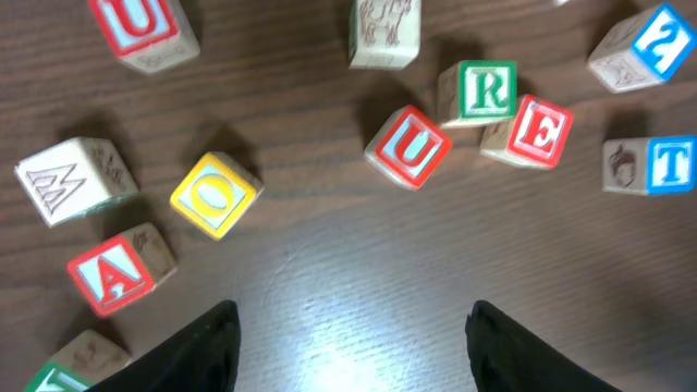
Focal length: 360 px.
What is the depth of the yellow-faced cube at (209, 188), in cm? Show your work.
Physical span: about 3.0 cm
Edges: (190, 173), (242, 214)
Span in pixels = sqrt((242 - 190)^2 + (214 - 173)^2) = 66 px
Distance from the camera = focal length * physical span / span in pixels = 360 * 3.0 / 66 = 16.4 cm
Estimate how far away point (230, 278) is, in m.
0.199
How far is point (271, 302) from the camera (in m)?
0.204
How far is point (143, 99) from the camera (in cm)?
18.3
